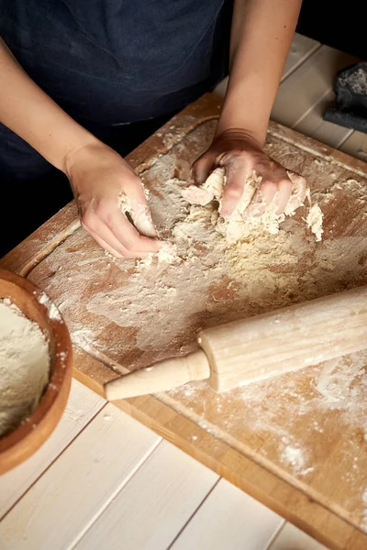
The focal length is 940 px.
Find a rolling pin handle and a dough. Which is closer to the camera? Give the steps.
Rolling pin handle: at (160, 377), depth ≈ 97.0 cm
Dough: at (246, 206), depth ≈ 112.4 cm
Comparison: 97.0 < 112.4
Closer: rolling pin handle
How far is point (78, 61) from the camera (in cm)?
127.8
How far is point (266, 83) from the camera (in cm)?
122.7
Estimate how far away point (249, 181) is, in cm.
112.3
